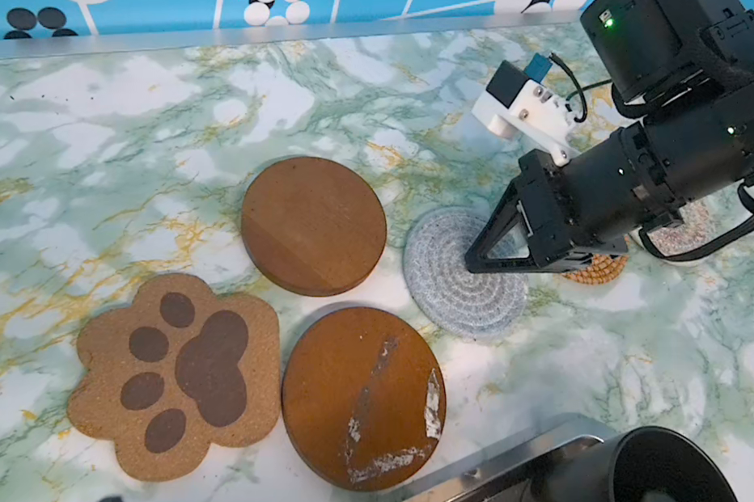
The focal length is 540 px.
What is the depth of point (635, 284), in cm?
47.5
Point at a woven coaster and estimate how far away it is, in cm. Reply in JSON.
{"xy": [460, 293], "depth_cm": 41.8}
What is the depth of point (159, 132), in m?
0.422
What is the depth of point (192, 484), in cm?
31.0
